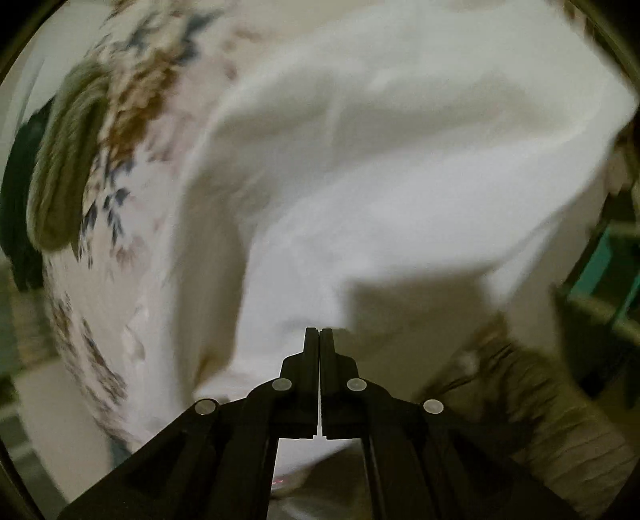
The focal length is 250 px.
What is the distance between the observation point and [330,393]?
74mm

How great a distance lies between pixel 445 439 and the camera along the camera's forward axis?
0.159 ft

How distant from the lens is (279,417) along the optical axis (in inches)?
2.61

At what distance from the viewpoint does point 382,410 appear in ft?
0.21

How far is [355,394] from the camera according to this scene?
2.79 inches

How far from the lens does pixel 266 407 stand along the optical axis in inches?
2.54

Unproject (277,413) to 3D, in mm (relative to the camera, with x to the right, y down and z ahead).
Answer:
(-13, 45, 68)

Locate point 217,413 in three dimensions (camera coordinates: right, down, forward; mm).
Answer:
(-31, 43, 61)

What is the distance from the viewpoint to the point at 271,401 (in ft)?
0.22

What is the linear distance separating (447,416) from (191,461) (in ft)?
0.23

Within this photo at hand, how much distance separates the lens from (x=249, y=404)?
0.07 m

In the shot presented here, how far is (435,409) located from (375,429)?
0.066 ft

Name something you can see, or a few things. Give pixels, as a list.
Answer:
- white pants [380, 168]

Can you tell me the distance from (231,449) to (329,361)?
0.05 meters

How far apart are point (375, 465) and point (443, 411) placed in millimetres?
27
